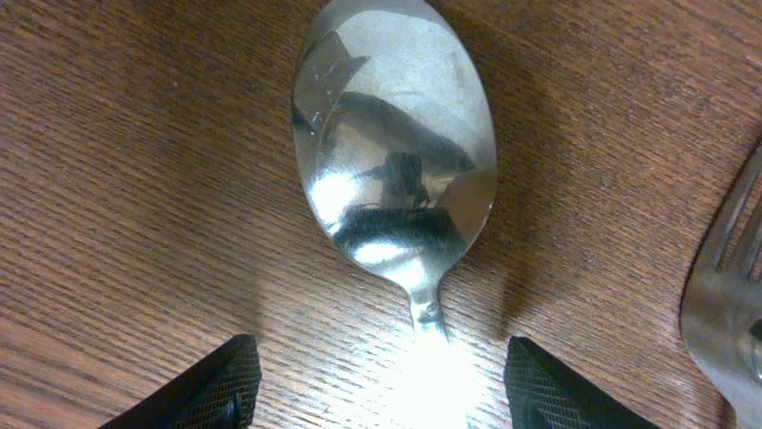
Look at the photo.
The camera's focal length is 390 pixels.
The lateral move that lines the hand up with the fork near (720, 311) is 0.09 metres to the right.
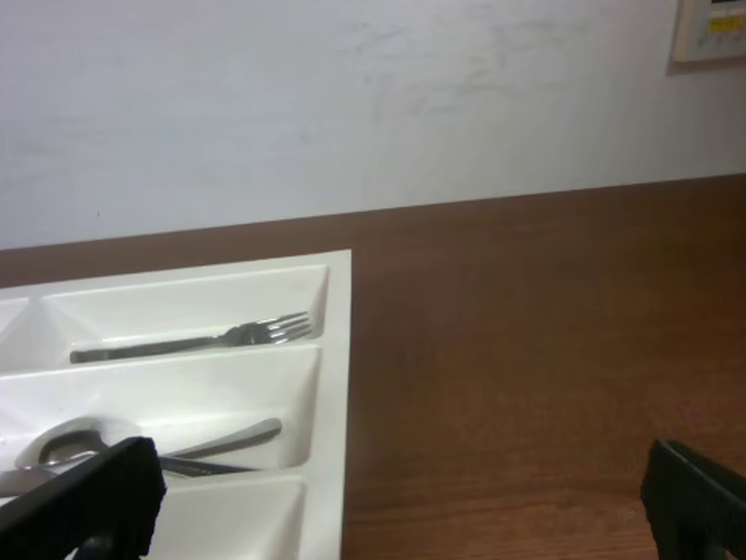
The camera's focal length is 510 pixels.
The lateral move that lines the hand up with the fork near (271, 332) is 0.11 metres to the left.
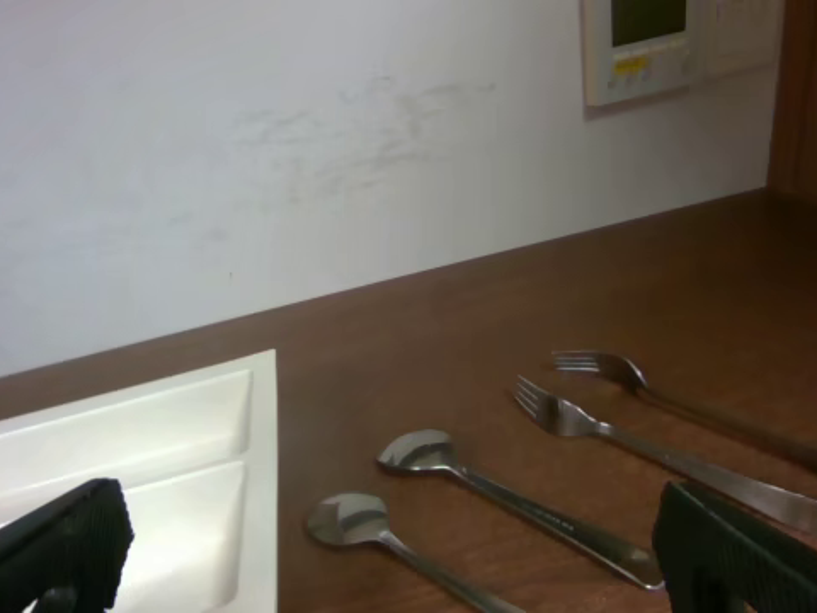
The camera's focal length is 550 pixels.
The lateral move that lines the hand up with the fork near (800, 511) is 0.21 metres to the right.
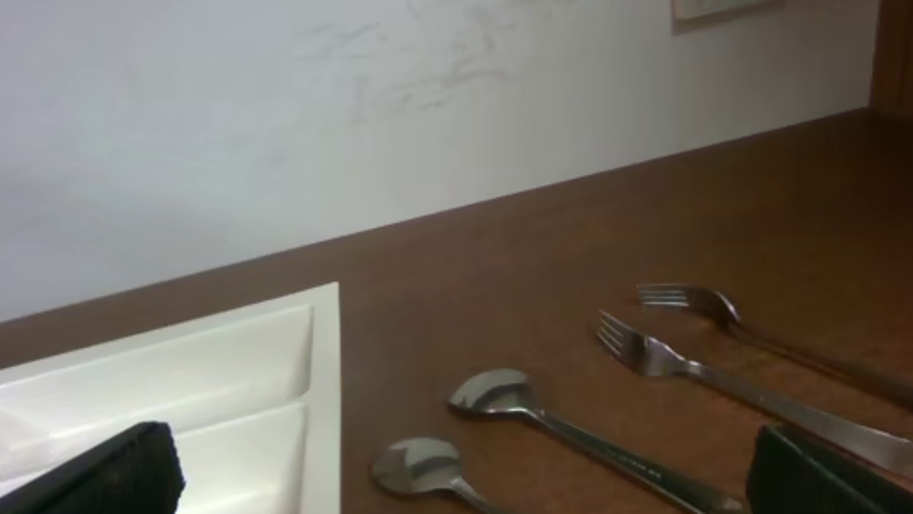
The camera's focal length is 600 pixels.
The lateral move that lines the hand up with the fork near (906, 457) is 0.21 metres to the right.
